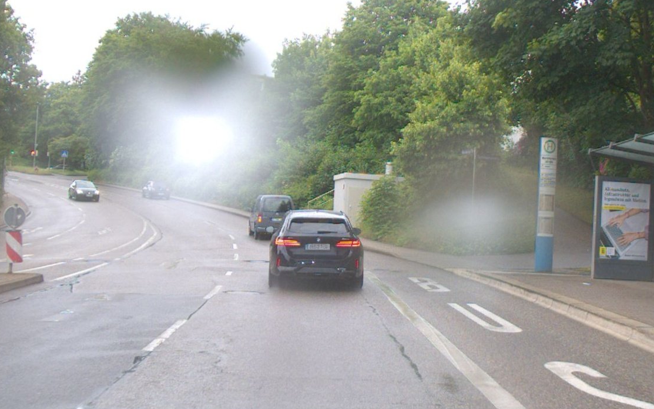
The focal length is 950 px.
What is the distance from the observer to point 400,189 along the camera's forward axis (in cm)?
4343

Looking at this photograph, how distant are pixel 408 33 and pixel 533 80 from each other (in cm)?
3865

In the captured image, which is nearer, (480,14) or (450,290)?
(450,290)

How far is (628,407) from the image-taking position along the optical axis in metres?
7.85

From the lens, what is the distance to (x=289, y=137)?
240 feet

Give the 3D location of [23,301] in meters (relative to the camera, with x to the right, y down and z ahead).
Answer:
(-5.98, 1.82, 18.86)

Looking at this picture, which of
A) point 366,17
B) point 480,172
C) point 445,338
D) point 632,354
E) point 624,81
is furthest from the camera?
point 366,17

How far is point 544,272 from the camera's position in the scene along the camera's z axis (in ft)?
77.4

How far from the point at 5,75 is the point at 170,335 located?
37268mm

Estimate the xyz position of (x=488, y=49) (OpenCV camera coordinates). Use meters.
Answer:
(4.22, -3.87, 24.76)

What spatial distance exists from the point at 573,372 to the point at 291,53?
6802cm

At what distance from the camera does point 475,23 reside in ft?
81.6

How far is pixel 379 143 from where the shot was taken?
5875 centimetres

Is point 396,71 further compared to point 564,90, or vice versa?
point 396,71

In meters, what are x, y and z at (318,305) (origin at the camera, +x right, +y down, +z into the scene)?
(-0.14, 1.61, 15.89)

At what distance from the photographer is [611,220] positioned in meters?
21.9

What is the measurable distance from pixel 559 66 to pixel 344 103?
43.5 m

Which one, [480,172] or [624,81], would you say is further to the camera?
[480,172]

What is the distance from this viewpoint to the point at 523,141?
6728 centimetres

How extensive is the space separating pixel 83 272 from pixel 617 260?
12475 mm

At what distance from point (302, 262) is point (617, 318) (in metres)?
6.48

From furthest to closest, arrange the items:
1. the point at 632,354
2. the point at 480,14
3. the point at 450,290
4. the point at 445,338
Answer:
1. the point at 480,14
2. the point at 450,290
3. the point at 445,338
4. the point at 632,354

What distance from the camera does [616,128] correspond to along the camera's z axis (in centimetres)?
2284
